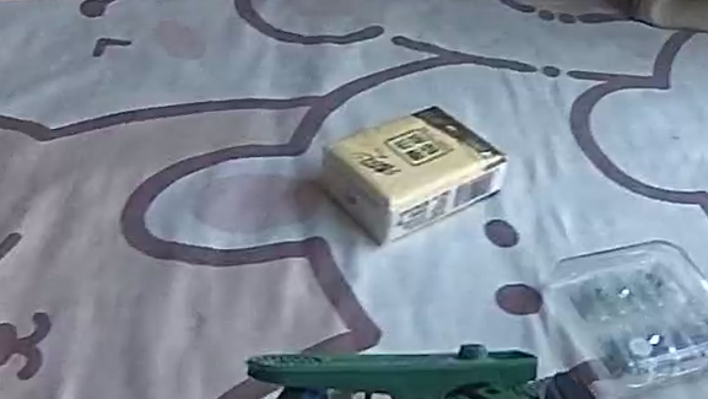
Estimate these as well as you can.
Compared with the green clip at (x=404, y=393), is the cream box at (x=414, y=172) farther from the camera or closer to it? Answer: Farther
Assuming the cream box at (x=414, y=172) stays put, should the green clip at (x=404, y=393) be carried down or up in the picture to reach it? Answer: Up
Is the cream box at (x=414, y=172) narrow enough relative to a 1 inch gripper opening? True or false? Answer: False
